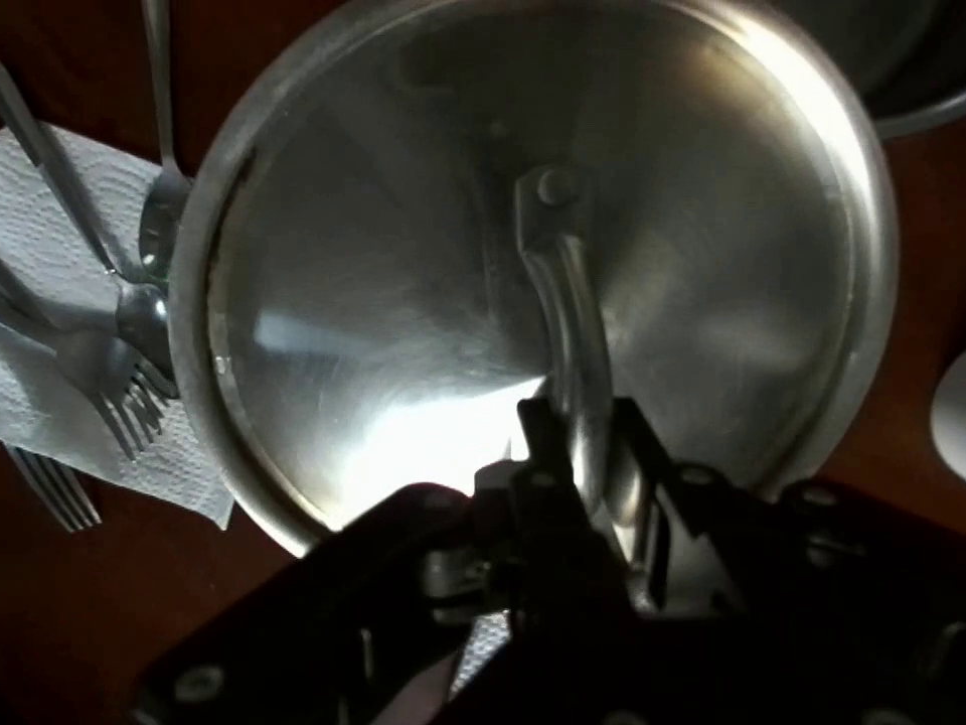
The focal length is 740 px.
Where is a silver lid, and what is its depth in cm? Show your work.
Location: (443, 281)
Edge pixels: (171, 298), (894, 203)
Size in pixels = √((894 − 171)² + (298 − 203)²) = 729 px
True size ≈ 17.4 cm
Depth = focal length × true size / size in pixels = 740 × 17.4 / 729 = 17.7 cm
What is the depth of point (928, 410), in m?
0.32
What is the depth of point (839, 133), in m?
0.17
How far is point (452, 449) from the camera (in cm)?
18.7
